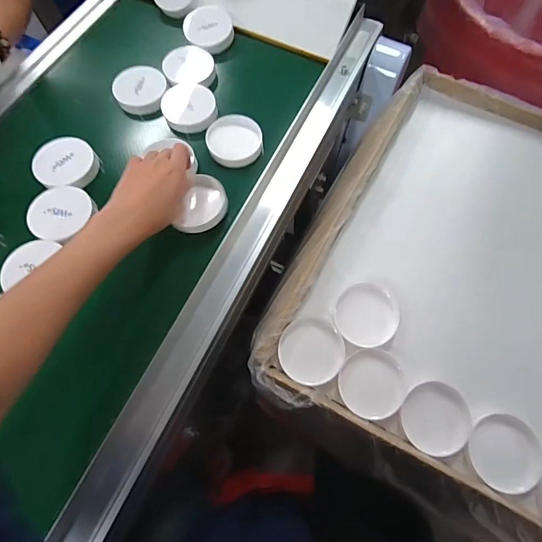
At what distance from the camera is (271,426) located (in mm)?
1021

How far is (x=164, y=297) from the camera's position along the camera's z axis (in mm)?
483

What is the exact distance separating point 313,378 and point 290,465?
0.702m

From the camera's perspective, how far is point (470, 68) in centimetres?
84.5

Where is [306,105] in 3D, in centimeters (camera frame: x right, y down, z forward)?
(5.3, -24.3, 53.7)

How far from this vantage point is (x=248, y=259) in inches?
18.88

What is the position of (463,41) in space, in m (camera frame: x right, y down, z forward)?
(0.456, -0.540, 0.822)

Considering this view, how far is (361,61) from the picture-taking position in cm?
59.8

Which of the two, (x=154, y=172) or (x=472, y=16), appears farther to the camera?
(x=472, y=16)

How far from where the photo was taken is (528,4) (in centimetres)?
106.7

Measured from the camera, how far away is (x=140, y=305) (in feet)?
1.549

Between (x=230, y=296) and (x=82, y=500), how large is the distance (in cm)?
24.4

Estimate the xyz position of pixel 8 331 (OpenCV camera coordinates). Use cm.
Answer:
(-20.2, 4.7, 31.2)

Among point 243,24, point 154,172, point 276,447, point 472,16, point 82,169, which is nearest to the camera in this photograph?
point 154,172

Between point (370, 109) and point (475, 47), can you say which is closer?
point (370, 109)

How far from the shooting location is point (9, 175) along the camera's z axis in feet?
2.078

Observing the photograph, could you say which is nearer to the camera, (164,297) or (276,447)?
(164,297)

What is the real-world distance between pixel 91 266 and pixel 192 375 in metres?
0.163

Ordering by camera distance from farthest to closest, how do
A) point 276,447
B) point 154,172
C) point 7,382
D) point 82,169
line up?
point 276,447 > point 82,169 > point 154,172 > point 7,382

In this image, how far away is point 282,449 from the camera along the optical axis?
3.368ft

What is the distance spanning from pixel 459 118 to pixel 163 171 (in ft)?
1.311

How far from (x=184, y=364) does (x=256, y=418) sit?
2.133ft

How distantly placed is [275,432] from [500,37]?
1096 mm
